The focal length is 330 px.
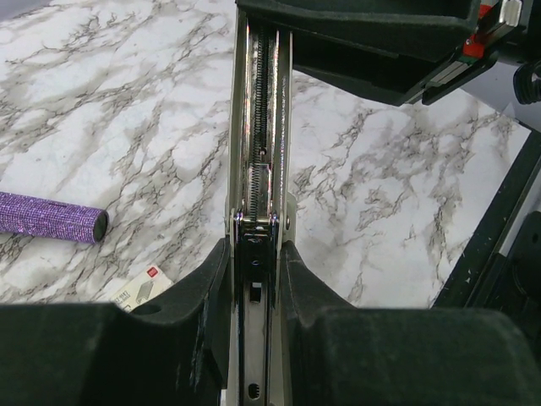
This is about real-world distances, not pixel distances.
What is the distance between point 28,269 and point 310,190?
317 millimetres

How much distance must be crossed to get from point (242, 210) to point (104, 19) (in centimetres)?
54.9

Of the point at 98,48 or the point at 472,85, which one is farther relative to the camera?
the point at 472,85

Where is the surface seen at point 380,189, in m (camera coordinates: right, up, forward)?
(0.139, 0.022, 0.426)

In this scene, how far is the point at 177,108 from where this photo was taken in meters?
0.449

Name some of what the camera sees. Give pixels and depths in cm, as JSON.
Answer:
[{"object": "opened black-and-chrome stapler", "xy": [262, 126], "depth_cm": 12.8}]

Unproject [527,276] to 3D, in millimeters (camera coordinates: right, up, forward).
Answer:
(286, -77, 367)

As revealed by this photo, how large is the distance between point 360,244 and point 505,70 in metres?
0.399

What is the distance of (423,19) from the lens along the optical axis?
107 mm

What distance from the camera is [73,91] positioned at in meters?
0.442

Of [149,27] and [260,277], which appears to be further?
[149,27]

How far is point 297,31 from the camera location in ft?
0.410

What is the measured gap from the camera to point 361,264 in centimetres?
37.5

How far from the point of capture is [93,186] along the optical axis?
0.381 metres

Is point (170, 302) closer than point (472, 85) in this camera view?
Yes

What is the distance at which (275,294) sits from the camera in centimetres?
8.5

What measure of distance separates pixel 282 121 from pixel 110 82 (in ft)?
1.392

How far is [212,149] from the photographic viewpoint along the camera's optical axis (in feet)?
1.392
